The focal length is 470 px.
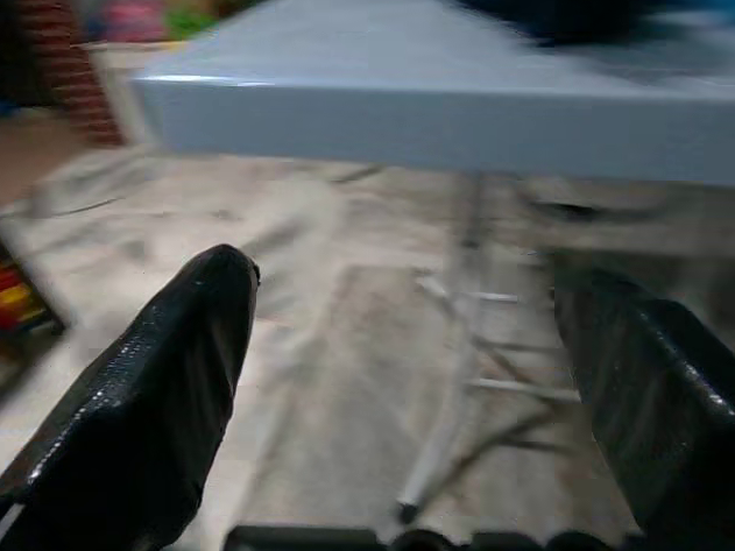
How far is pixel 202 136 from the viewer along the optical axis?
287 millimetres

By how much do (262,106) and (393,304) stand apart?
894 millimetres

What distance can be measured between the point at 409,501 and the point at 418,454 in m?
0.104

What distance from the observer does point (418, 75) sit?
0.839ft

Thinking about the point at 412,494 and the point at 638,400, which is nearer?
the point at 638,400

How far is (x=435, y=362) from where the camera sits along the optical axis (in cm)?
100.3

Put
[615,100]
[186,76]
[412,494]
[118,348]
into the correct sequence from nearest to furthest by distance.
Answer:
[118,348]
[615,100]
[186,76]
[412,494]

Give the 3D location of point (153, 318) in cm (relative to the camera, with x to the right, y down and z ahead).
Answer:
(-3.1, 0.6, 6.8)

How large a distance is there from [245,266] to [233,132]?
8.35 inches

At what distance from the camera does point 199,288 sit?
0.077 metres

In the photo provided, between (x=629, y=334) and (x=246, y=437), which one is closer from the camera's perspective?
(x=629, y=334)

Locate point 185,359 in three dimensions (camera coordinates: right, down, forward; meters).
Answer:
(-0.026, 0.012, 0.066)

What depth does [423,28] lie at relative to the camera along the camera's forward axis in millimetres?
348

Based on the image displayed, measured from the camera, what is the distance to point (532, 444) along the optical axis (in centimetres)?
85.5

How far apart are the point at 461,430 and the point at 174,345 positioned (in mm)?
890

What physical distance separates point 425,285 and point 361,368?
0.856 ft

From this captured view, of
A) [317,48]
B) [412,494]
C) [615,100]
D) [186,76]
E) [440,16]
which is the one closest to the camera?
[615,100]

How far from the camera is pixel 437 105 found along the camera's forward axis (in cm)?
24.3

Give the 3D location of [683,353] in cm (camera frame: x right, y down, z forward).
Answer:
(4.4, 1.1, 6.6)

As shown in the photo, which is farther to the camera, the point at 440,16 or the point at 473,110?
the point at 440,16

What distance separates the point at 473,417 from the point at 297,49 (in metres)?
0.766

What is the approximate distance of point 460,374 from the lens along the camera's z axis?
2.585 ft

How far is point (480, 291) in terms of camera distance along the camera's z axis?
2.460ft
